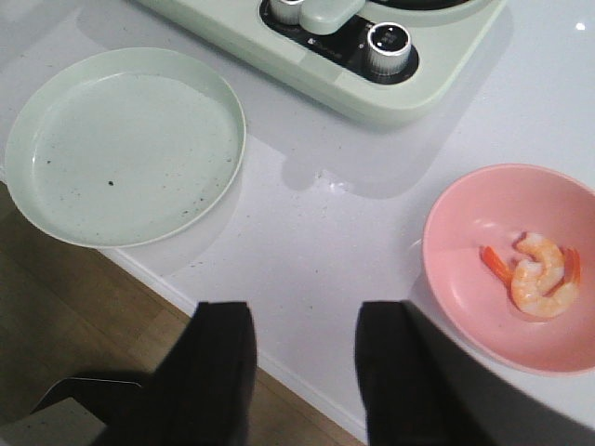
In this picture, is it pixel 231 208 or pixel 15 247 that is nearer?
pixel 231 208

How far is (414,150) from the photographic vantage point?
1.250ft

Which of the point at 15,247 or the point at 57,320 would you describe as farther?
the point at 15,247

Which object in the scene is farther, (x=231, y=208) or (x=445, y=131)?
(x=445, y=131)

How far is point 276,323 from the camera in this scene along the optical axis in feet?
1.049

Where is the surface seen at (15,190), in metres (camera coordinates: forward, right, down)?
(0.344, -0.208, -0.016)

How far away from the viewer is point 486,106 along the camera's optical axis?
400 mm

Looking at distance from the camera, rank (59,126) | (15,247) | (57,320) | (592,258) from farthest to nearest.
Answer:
(15,247)
(57,320)
(59,126)
(592,258)

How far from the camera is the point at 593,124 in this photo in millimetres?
393

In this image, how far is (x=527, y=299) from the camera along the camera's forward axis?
0.314 m

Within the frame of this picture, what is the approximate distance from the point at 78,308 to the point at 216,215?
896 millimetres

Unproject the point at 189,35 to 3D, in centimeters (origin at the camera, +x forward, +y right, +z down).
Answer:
(43.2, -9.9, -16.6)

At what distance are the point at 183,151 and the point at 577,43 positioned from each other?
0.376m

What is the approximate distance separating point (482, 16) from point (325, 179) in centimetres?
17.7

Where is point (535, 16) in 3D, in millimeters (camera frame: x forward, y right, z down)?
(446, 233, -189)

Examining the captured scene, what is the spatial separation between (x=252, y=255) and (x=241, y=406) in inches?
10.06

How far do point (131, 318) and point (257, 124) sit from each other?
84.2cm

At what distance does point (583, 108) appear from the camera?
0.400m

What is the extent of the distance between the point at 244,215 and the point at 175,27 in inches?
8.23

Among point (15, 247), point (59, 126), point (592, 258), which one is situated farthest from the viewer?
point (15, 247)

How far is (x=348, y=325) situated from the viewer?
0.321 meters

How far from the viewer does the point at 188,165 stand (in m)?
0.366

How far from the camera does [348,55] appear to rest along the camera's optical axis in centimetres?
34.5
